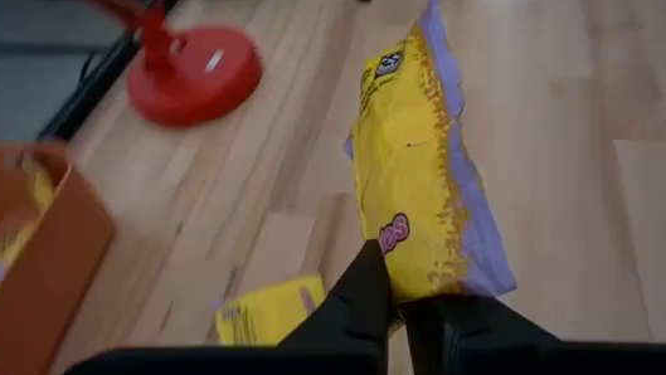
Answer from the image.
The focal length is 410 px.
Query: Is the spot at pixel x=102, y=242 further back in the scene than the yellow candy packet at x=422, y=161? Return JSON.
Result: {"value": true}
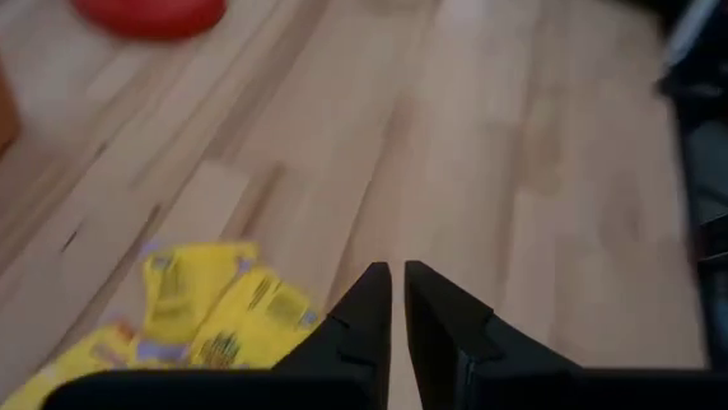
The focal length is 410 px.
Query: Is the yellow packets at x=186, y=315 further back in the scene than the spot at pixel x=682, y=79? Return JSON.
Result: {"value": false}
